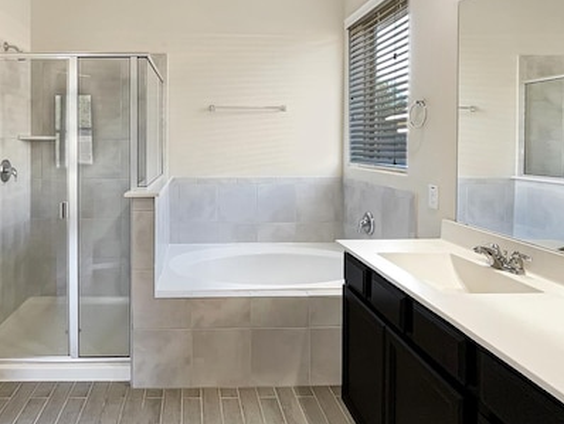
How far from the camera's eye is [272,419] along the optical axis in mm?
2823

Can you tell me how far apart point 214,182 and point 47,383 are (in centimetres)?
195

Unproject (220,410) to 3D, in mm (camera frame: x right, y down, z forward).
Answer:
(-307, 982, 2911)

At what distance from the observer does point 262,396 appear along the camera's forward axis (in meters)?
3.08

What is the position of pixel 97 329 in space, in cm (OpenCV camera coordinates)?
(-107, 68, 337)

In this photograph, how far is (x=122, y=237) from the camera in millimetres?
3350

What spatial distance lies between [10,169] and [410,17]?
248 cm

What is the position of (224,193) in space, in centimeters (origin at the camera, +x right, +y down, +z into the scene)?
(-45, -15, 458)

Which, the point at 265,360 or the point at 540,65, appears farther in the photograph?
the point at 265,360

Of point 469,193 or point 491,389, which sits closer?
point 491,389

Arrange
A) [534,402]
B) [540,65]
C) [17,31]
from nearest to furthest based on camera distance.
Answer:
[534,402] < [540,65] < [17,31]

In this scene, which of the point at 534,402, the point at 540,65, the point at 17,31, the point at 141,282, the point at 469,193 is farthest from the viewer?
the point at 17,31

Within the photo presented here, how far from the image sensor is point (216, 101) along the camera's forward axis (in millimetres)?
4516

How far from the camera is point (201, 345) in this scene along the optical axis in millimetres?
3178

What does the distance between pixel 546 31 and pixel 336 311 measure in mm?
1762

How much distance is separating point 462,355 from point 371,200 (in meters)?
2.47

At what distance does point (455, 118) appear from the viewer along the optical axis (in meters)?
2.74

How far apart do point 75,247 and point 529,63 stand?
2548 millimetres

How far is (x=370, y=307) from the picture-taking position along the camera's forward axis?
232cm

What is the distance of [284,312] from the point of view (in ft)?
10.5

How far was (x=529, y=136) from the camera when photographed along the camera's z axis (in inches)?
86.3

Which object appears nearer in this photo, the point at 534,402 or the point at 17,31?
the point at 534,402

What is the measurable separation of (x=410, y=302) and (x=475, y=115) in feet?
3.43
